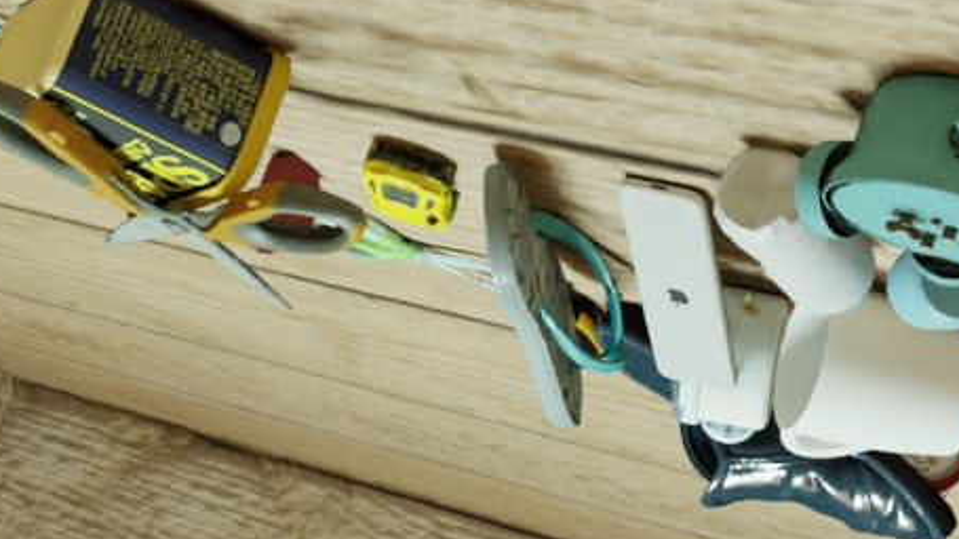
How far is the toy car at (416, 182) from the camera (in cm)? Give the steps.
Edges: (362, 179), (455, 179)
Real size across the line of sight ≈ 5.0 cm
Size in pixels = 455 - 362 = 93 px
Focal length ≈ 1930 px
Distance from the camera = focal length * real size / size in pixels = 1930 * 5.0 / 93 = 103.8 cm
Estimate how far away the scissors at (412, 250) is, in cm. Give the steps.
Edges: (352, 242), (494, 278)
Real size across the line of sight ≈ 9.4 cm
Size in pixels = sqrt((494 - 352)^2 + (278 - 242)^2) = 146 px
Distance from the camera = focal length * real size / size in pixels = 1930 * 9.4 / 146 = 124.3 cm
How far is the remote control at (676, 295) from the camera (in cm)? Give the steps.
Edges: (662, 182), (694, 385)
Real size across the line of sight ≈ 10.4 cm
Size in pixels = sqrt((694 - 662)^2 + (385 - 182)^2) = 206 px
Distance from the camera = focal length * real size / size in pixels = 1930 * 10.4 / 206 = 97.4 cm
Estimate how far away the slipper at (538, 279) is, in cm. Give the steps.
Edges: (484, 173), (582, 412)
Real size across the line of sight ≈ 14.2 cm
Size in pixels = sqrt((582 - 484)^2 + (412 - 173)^2) = 258 px
Distance from the camera = focal length * real size / size in pixels = 1930 * 14.2 / 258 = 106.2 cm
